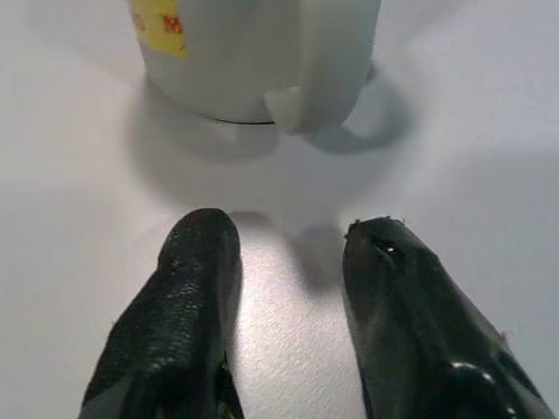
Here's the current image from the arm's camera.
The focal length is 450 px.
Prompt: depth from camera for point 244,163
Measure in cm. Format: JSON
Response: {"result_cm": 12.4}

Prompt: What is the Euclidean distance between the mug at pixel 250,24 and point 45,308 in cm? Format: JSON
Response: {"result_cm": 7.8}

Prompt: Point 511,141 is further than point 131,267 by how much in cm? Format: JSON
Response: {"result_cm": 2.5}

